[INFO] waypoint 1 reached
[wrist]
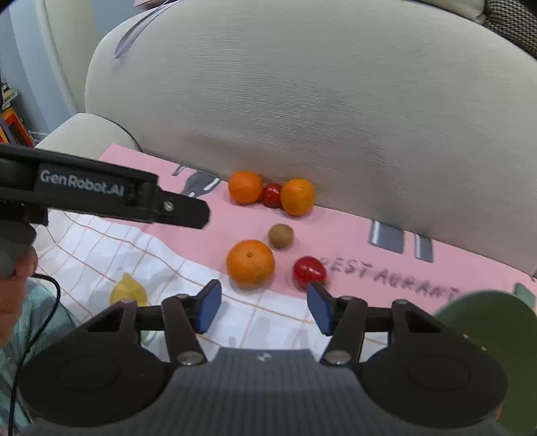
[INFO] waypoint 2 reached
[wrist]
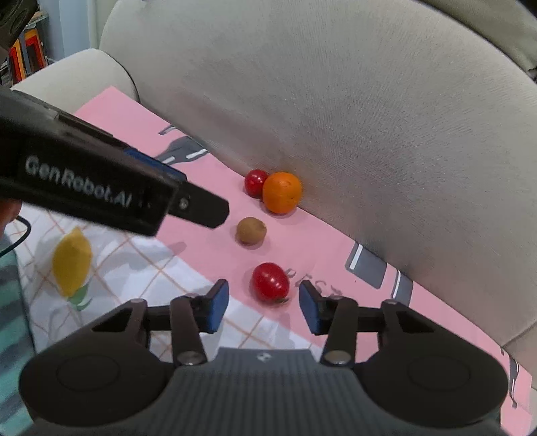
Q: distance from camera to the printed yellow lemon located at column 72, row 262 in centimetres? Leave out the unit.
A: 18.6
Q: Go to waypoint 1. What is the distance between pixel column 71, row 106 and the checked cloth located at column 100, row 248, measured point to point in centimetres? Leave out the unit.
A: 178.0
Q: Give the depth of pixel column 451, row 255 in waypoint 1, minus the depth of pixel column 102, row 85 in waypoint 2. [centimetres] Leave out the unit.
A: -9.2
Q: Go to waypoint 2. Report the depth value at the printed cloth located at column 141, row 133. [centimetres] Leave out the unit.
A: 30.0
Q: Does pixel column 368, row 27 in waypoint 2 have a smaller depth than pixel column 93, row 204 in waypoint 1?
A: nope
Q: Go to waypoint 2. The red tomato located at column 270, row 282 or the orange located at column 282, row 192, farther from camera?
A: orange
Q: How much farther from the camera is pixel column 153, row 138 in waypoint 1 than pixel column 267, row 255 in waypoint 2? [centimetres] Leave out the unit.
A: 15.6
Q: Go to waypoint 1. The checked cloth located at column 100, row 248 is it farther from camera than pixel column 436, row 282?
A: yep
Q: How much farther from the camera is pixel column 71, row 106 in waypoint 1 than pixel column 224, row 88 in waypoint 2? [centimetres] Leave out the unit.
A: 101.3
